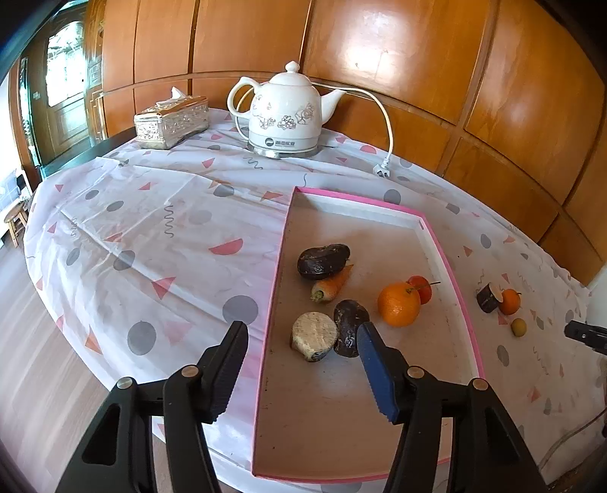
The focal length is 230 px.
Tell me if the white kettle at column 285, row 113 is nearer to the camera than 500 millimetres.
Yes
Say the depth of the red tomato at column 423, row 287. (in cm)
Maybe 20.6 centimetres.
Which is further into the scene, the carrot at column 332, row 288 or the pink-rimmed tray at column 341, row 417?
Looks like the carrot.
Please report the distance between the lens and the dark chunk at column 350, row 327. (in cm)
Somewhere near 15.4 centimetres.
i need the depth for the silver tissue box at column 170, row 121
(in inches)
15.1 inches from the camera.
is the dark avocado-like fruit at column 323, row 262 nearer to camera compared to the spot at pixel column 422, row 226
Yes
